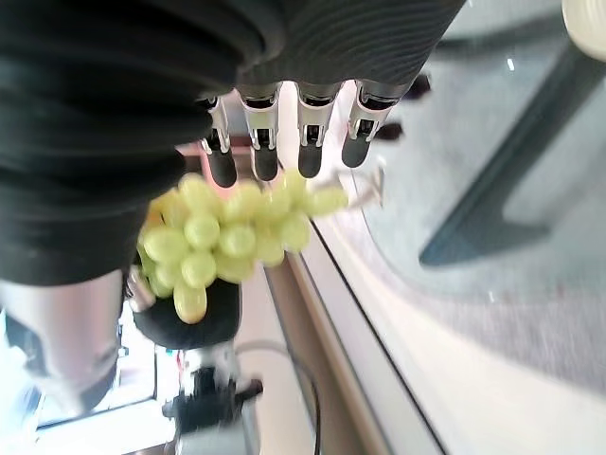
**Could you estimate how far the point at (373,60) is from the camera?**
79 millimetres.

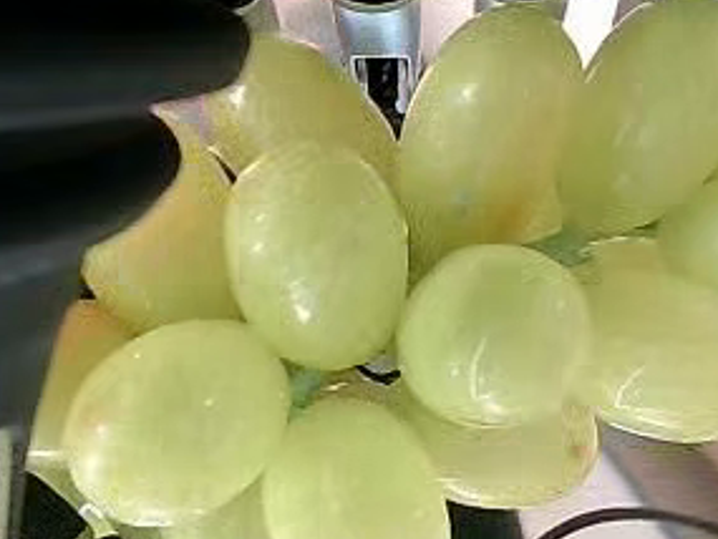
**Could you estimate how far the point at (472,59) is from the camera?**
97 millimetres.

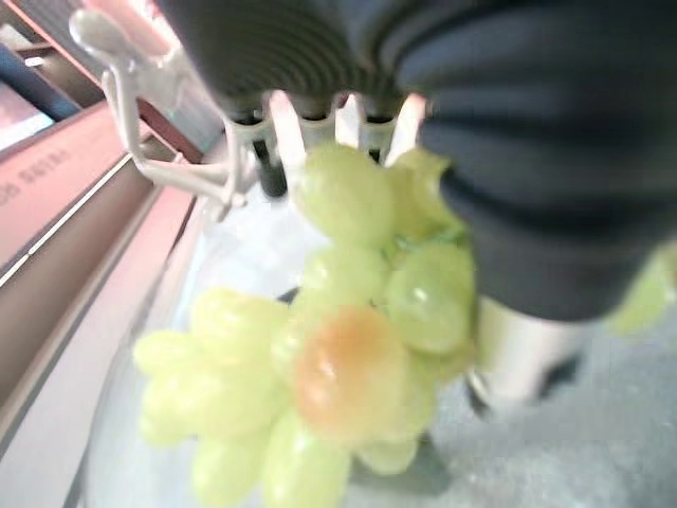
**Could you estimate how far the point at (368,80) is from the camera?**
83 millimetres.

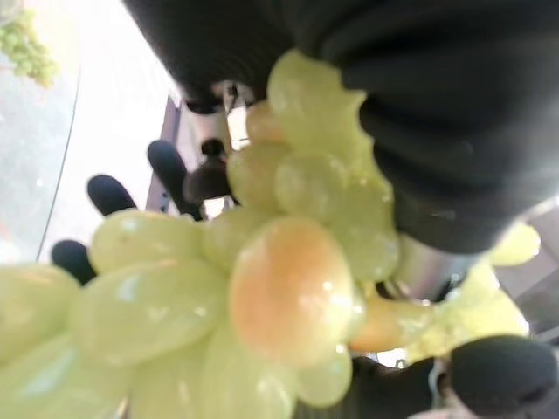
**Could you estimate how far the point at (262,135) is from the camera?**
94 millimetres.

